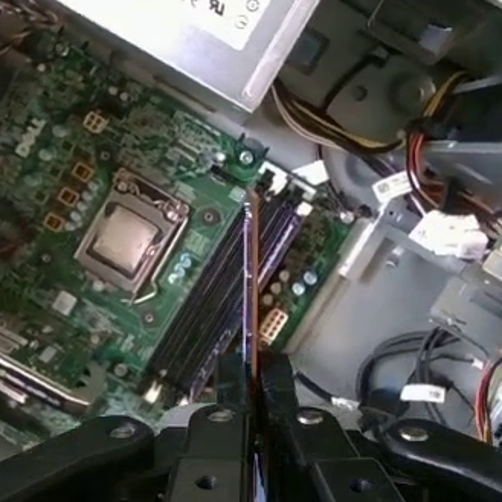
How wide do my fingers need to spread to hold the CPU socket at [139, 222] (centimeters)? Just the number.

4.9

